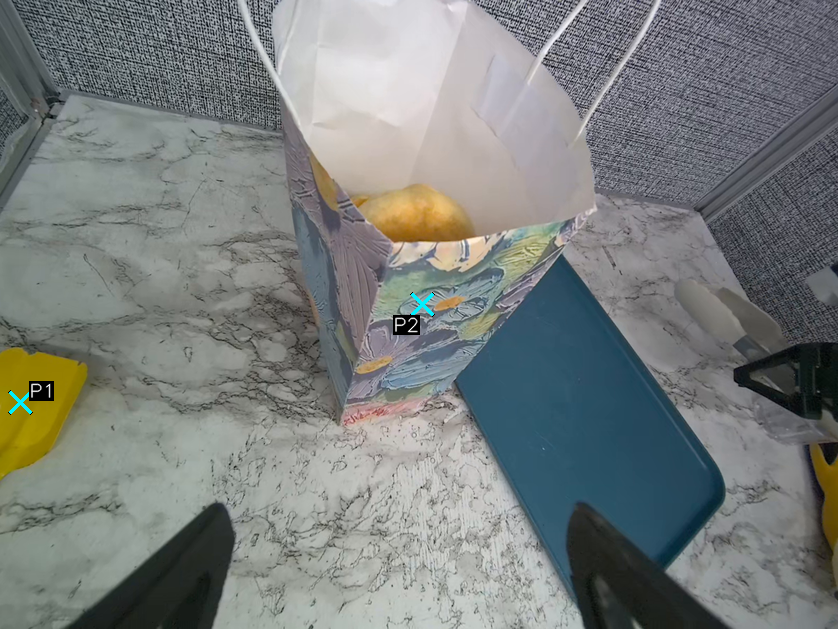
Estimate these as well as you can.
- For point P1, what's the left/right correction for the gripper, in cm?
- It comes to 31.0 centimeters left.
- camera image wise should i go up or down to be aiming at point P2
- Up.
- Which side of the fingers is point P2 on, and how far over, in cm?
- Just about 1.6 centimeters right.
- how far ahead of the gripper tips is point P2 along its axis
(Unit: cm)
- That'd be 10.4 centimeters.
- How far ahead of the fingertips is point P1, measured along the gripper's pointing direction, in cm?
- Point P1: 17.5 centimeters.
